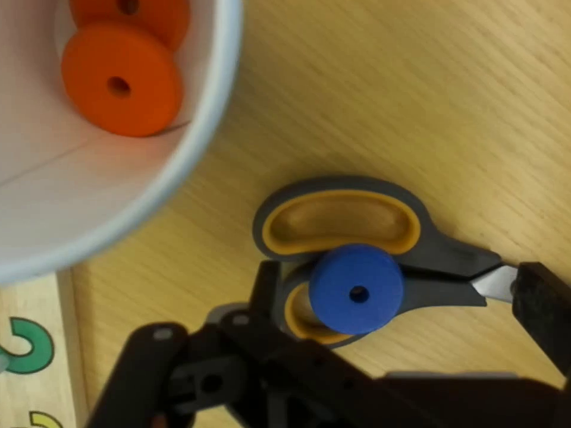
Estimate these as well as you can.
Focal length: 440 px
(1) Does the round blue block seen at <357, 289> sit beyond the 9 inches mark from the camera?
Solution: No
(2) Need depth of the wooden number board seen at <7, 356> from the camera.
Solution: About 7.4 inches.
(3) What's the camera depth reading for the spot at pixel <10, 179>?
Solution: Estimated at 4.2 inches.
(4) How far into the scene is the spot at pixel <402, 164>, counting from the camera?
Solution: It's roughly 6.8 inches from the lens.
